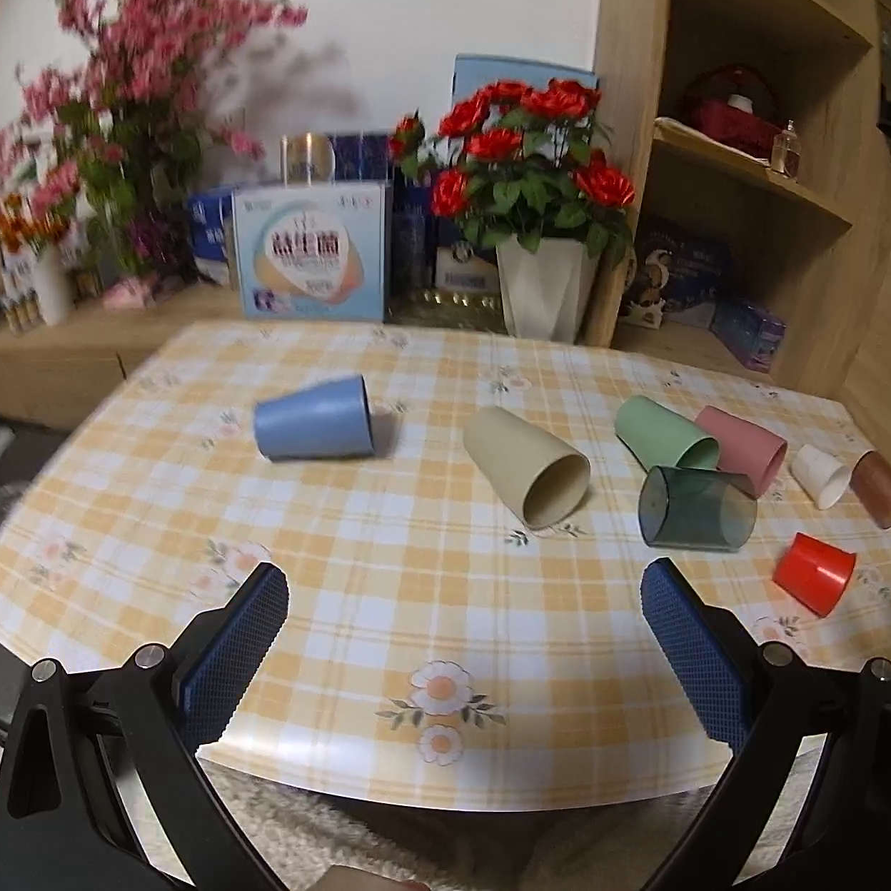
**To stop the pink cup seen at (744, 449) from being pushed sideways into the beige cup seen at (526, 475), which side of the pink cup seen at (744, 449) should a stopper go on, right or left, as the camera sees it?
[1] right
[2] left**
2

**To set a cup down as far from the small white cup seen at (821, 475) as possible, which side of the image should it go on, right or left?
[1] right
[2] left**
2

**Is the red cup seen at (815, 572) the wrong answer to 'which is more to the left in this image, the red cup seen at (815, 572) or the boxed product?'
[1] yes
[2] no**
1

**When handing tools across in bottom-to-top image order, which of the pink cup seen at (744, 449) or the boxed product passes over last?
[1] the pink cup
[2] the boxed product**
2

**If a horizontal line sweeps up the photo from its bottom edge, which would it touch first, the green cup seen at (663, 435) or the boxed product?
[1] the green cup
[2] the boxed product**
1

**Would sliding the beige cup seen at (526, 475) leftward in the image start closing the horizontal gap to the red cup seen at (815, 572)?
[1] yes
[2] no**
2

